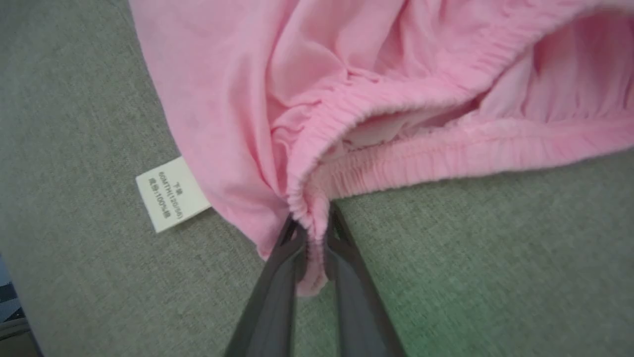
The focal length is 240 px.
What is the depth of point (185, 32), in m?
0.101
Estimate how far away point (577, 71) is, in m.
0.088
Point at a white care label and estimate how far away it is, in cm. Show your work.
Pixel: (172, 196)
Endpoints: (159, 166), (184, 220)
Size in pixels = sqrt((184 - 159)^2 + (220 - 166)^2) = 60 px
True size: about 2.6 cm
Distance from the camera = focal length * true size / size in pixels = 240 * 2.6 / 60 = 10.4 cm
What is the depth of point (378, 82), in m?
0.090
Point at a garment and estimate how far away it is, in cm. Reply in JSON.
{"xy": [335, 98], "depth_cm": 8.7}
